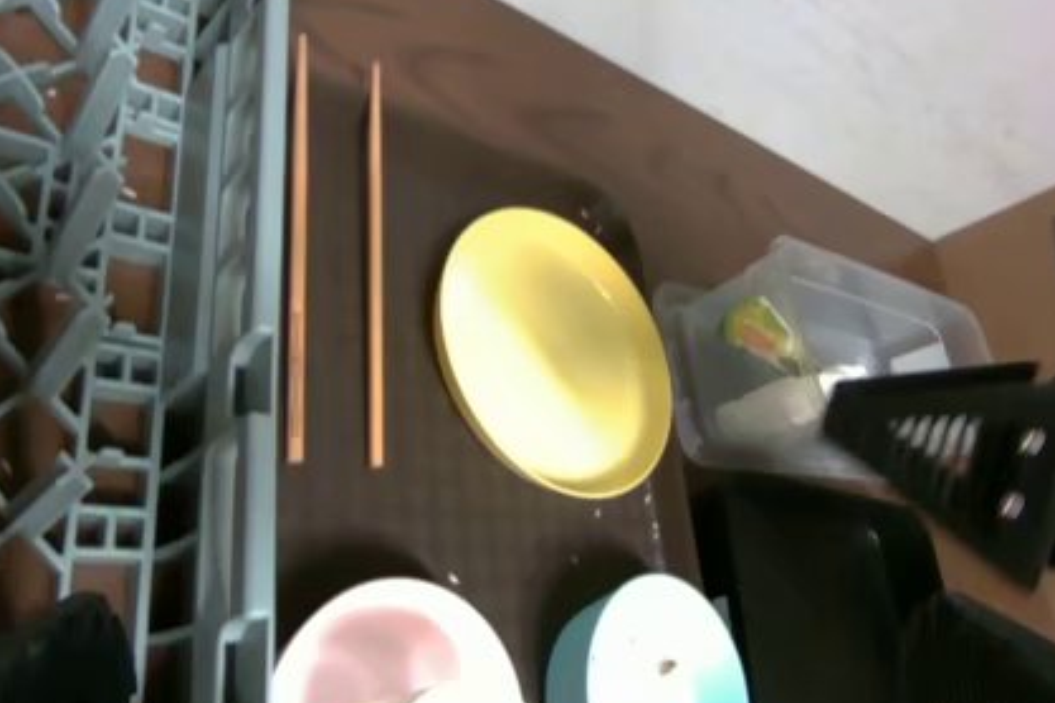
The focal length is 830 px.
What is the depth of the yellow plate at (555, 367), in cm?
50.1
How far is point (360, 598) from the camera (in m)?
0.342
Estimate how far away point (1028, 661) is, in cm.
7.4
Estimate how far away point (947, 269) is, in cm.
100.6
